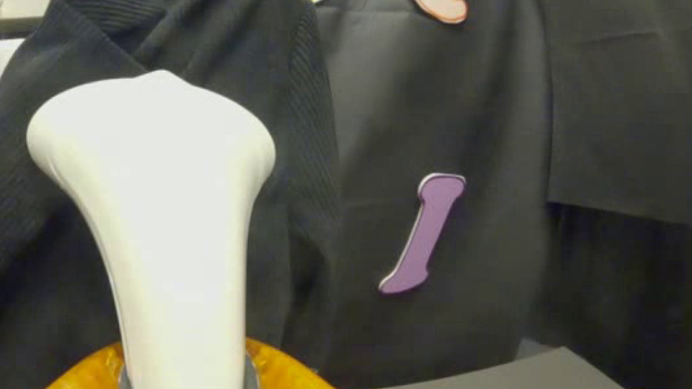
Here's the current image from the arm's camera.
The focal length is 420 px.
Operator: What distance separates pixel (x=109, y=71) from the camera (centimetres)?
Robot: Pixel (x=109, y=71) lies at roughly 15.8 centimetres from the camera.
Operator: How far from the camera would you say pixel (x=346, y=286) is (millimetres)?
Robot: Pixel (x=346, y=286) lies at roughly 839 millimetres from the camera.
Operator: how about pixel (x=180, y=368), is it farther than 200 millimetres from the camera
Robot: No
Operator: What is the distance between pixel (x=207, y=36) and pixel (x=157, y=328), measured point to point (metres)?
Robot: As the crow flies, pixel (x=207, y=36) to pixel (x=157, y=328) is 0.162 metres.
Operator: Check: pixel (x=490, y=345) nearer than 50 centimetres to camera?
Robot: No
